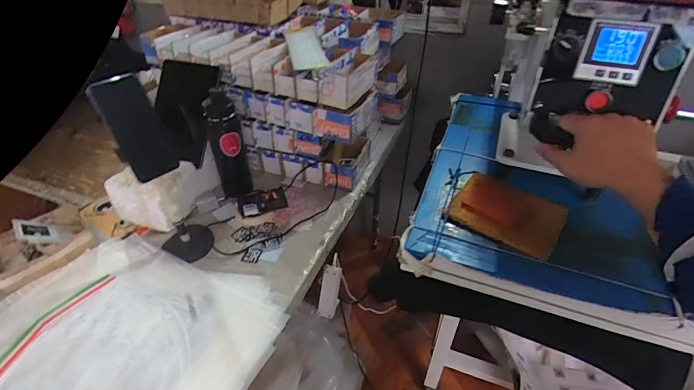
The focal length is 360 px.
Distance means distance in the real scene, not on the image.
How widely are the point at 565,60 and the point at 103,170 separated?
121.4 centimetres

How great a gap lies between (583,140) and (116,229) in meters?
0.963

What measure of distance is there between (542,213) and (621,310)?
6.82 inches

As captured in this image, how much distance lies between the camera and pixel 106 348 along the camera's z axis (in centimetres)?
63.0

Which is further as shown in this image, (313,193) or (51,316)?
(313,193)

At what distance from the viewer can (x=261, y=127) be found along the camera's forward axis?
37.40 inches

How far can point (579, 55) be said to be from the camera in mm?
459

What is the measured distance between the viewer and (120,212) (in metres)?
0.859

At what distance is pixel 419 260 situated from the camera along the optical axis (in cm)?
56.8

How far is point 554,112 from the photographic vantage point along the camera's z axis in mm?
497

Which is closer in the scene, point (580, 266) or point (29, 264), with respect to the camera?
point (580, 266)

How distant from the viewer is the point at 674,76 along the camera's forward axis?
0.428 meters

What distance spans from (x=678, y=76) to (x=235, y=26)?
1.011 metres

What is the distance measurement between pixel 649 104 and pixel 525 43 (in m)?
0.242

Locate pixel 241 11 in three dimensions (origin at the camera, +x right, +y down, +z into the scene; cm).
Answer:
(-29.7, -51.8, 102.4)

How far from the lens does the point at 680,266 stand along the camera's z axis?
1.154 ft

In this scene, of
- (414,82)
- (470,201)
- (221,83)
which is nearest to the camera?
(470,201)

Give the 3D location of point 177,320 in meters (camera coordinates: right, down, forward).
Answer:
(-0.314, 0.232, 0.672)

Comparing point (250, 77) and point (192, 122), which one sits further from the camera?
point (192, 122)

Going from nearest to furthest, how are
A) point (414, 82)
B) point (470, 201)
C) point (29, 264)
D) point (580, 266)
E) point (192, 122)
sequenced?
1. point (580, 266)
2. point (470, 201)
3. point (29, 264)
4. point (192, 122)
5. point (414, 82)

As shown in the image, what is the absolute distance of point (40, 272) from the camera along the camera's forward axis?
0.745 metres

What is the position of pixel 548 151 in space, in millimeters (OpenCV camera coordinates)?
(269, -58, 485)

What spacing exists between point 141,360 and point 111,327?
0.331 feet
